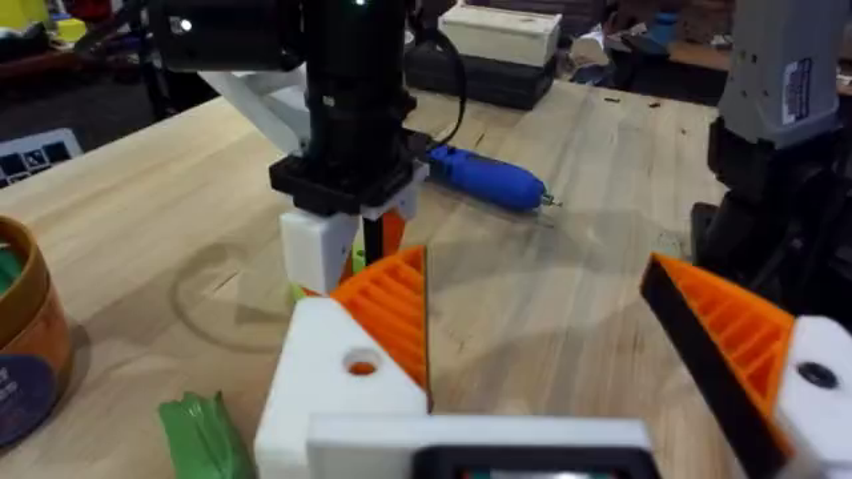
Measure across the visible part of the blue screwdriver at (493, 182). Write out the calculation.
Physical span ≈ 4.6 cm
Edges: (487, 202), (501, 161)
Span in pixels = √((501 - 487)² + (202 - 161)²) = 43 px
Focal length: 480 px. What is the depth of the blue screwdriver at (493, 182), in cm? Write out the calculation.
Distance from the camera = focal length × physical span / span in pixels = 480 × 4.6 / 43 = 51.3 cm
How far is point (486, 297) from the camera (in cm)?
42.4
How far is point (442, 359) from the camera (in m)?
0.365
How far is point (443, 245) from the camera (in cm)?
48.3
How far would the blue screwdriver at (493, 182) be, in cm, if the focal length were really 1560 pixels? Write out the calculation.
Distance from the camera = focal length × physical span / span in pixels = 1560 × 4.6 / 43 = 166.9 cm
